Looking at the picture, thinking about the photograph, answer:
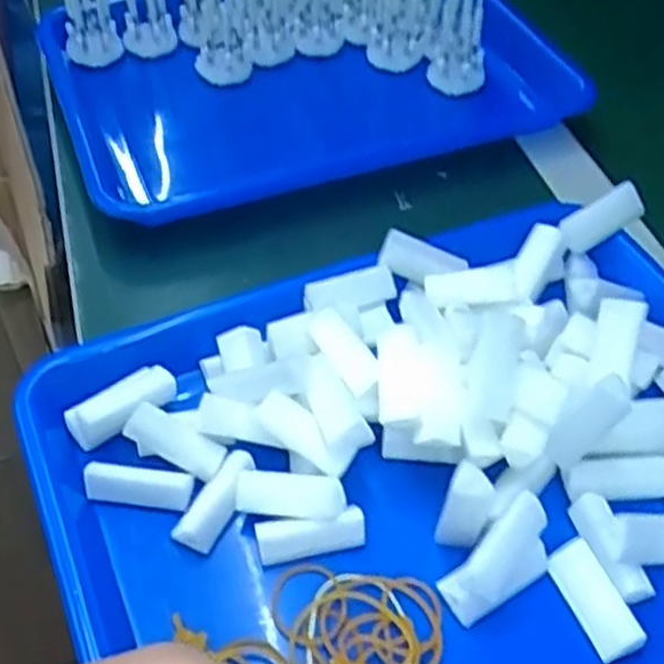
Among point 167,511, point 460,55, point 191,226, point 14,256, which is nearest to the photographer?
point 167,511

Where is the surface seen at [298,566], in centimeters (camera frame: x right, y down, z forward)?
(-1.4, 10.0, 35.0)

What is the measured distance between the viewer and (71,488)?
1.216 ft

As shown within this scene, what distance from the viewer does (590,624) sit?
13.10 inches

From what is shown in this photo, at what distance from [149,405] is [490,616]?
173mm

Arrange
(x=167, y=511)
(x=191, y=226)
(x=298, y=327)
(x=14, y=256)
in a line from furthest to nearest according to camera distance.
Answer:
(x=14, y=256) → (x=191, y=226) → (x=298, y=327) → (x=167, y=511)

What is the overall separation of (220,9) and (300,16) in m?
0.058

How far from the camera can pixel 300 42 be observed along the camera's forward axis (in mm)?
619

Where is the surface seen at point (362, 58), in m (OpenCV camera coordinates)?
(0.023, -0.202, 0.622)

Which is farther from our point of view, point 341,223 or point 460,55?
point 460,55

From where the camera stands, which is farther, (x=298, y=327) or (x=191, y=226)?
(x=191, y=226)

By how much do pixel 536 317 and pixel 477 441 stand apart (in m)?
0.090

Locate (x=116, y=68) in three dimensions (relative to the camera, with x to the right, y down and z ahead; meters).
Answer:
(-0.161, -0.196, 0.618)

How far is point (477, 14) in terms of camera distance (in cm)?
57.4

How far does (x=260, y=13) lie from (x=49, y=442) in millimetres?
361

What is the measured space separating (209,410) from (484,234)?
0.190 meters

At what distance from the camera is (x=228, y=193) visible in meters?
0.496

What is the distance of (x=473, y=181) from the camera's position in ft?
1.755

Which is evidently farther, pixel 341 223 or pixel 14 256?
pixel 14 256

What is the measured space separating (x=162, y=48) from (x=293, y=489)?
40.7 cm

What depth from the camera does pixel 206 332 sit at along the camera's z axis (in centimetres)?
40.2

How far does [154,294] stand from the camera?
49.0 cm

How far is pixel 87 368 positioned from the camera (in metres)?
0.392
